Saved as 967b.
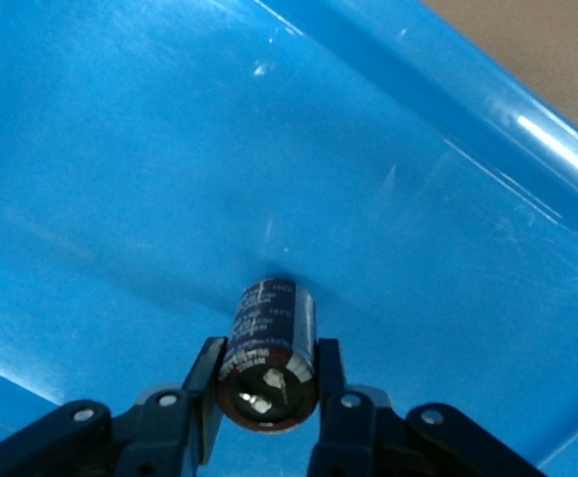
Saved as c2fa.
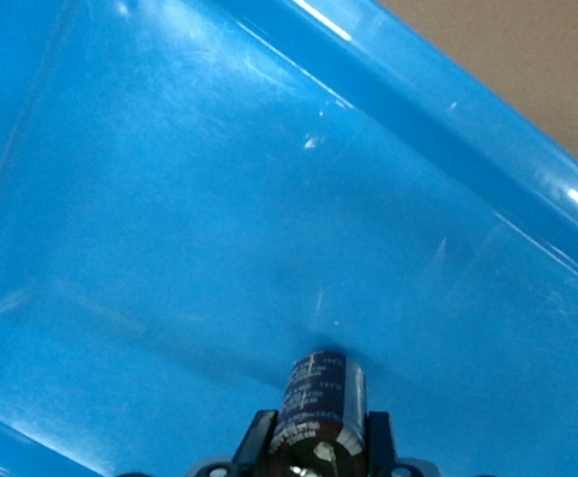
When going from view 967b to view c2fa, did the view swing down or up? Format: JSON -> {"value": "up"}
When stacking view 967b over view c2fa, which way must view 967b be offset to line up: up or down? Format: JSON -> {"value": "down"}
